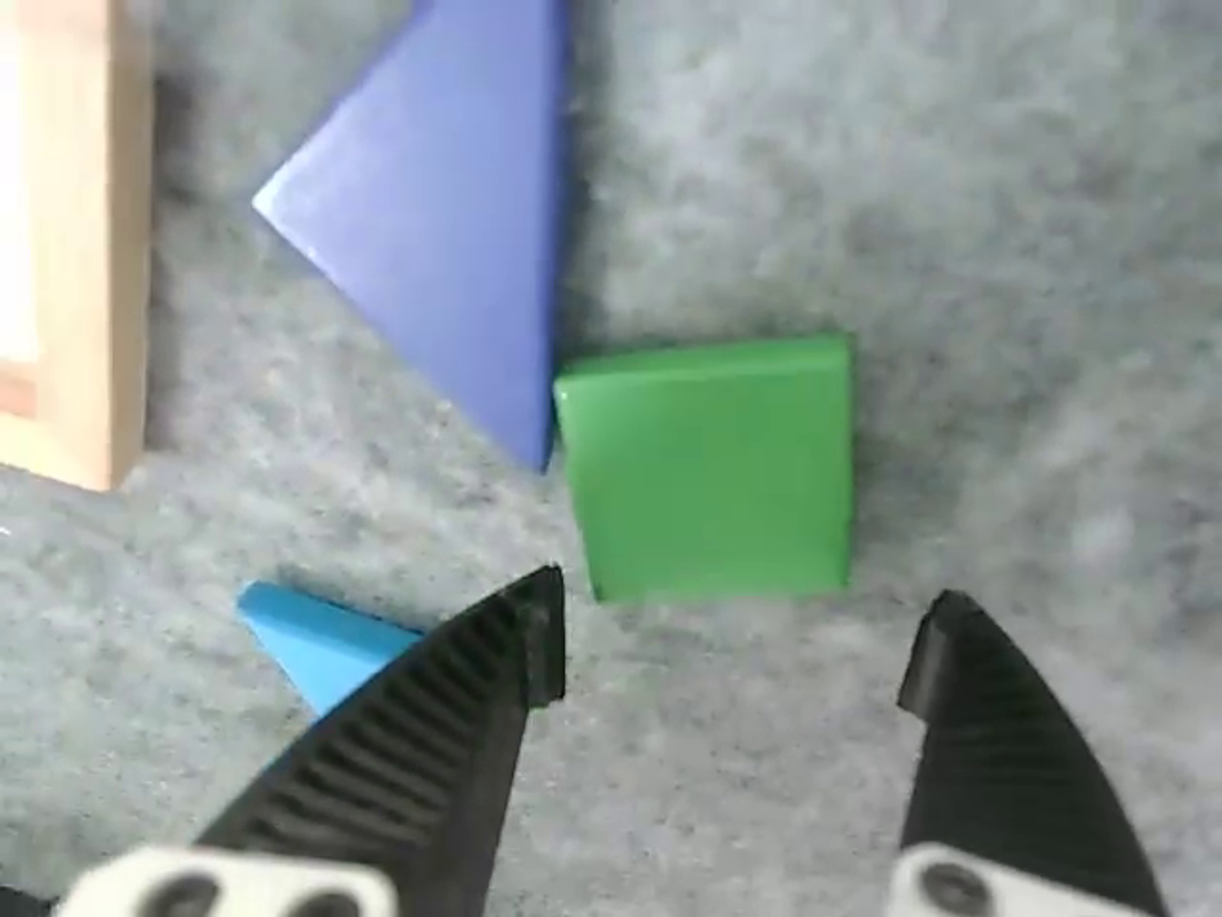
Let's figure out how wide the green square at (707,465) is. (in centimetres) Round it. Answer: Measured across, the green square at (707,465) comes to 3 cm.
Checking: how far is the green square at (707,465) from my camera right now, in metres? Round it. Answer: Along the camera's viewing axis, the green square at (707,465) is 0.10 m out.
